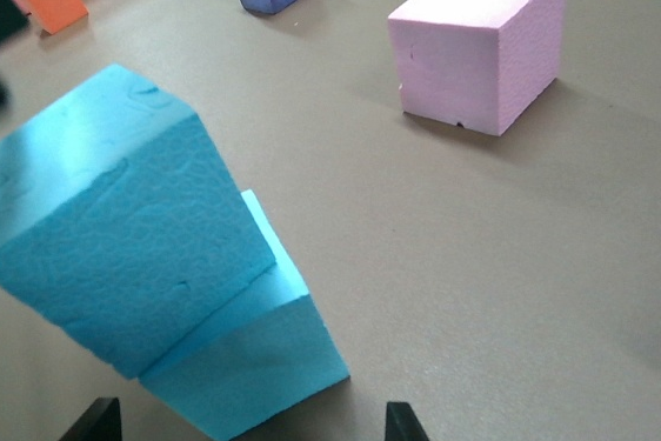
Query: distance camera the blue block at pixel (108, 216)
Reply in plain English.
Result: I'd say 10.9cm.
Query: For the blue block at pixel (108, 216), is its width over 3cm? Reply YES or NO.
Result: YES
